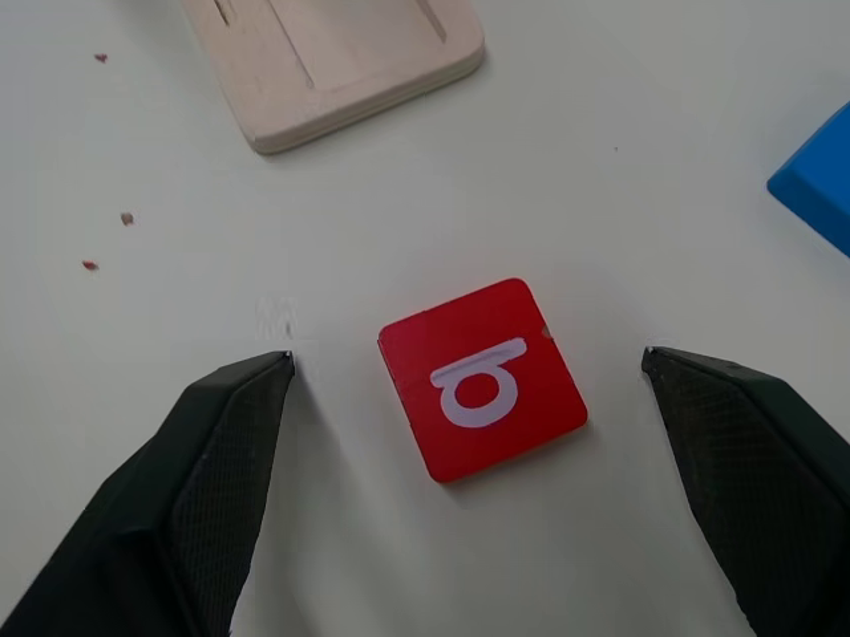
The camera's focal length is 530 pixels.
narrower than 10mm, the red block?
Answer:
No.
